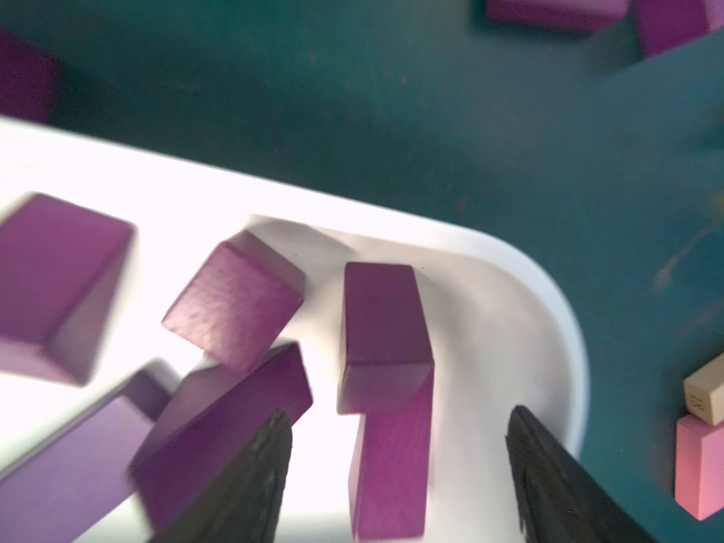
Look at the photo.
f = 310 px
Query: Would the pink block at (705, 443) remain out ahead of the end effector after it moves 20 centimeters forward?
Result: nope
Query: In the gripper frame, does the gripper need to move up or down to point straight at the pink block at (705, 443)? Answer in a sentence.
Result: In the gripper frame, the vertical direction toward the pink block at (705, 443) is down.
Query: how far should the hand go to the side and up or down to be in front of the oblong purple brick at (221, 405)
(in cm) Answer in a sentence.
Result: Relative to where the gripper currently aims, the oblong purple brick at (221, 405) lies 5.6 centimeters left and 0.4 centimeters up.
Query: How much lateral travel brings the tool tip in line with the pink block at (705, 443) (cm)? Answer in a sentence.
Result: The side-to-side move that centers the gripper on the pink block at (705, 443) is 19.5 centimeters right.
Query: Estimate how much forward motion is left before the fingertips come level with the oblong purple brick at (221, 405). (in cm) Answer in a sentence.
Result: Only counting the approach direction, the oblong purple brick at (221, 405) is forward of the fingertip plane by 0.5 centimeters.
